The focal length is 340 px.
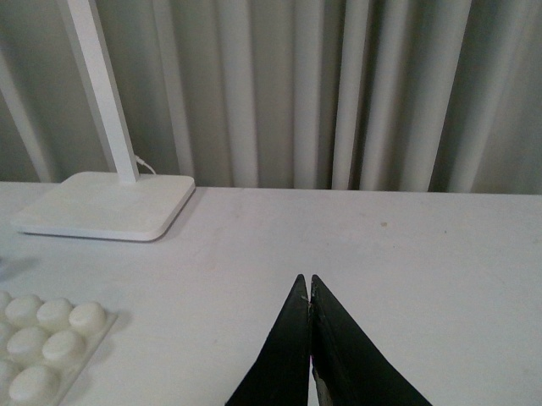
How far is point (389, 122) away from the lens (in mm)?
492

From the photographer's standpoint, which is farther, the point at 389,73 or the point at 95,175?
the point at 95,175

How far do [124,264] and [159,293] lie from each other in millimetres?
74

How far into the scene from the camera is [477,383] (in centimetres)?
25.6

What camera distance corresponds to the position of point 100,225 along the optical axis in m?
0.436

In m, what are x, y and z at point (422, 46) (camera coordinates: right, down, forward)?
(0.203, -0.217, 0.449)

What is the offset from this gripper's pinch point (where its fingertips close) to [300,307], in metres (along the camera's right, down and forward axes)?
(-0.001, 0.002, -0.017)

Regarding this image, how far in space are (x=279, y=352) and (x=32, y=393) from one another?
0.849ft

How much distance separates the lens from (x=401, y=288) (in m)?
0.347

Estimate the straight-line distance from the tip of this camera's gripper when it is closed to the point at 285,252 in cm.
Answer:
30.8

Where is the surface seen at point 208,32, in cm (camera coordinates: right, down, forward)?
(-9.1, -25.6, 49.0)

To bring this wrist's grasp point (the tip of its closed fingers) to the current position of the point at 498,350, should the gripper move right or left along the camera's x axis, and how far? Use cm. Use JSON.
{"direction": "right", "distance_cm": 18.2}

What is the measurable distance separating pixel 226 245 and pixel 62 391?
0.713 ft

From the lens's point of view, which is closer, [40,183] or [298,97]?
[298,97]

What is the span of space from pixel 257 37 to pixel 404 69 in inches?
8.31

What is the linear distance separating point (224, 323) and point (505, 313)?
0.263 meters

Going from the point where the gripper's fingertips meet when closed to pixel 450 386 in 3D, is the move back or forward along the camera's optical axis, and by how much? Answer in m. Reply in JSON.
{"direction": "forward", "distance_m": 0.155}

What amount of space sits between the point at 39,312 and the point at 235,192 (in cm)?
31.9

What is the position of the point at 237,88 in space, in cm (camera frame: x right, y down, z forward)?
(-5.1, -17.9, 50.7)

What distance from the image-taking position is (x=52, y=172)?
632mm

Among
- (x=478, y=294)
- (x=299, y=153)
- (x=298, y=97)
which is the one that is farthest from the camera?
(x=299, y=153)

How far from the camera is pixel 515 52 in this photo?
418 millimetres

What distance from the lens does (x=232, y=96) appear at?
1.698 feet

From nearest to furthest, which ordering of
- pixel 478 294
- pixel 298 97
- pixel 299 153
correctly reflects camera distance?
1. pixel 478 294
2. pixel 298 97
3. pixel 299 153

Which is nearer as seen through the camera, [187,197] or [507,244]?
[507,244]

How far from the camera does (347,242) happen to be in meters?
0.419

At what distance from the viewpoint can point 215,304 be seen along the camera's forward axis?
13.25 inches
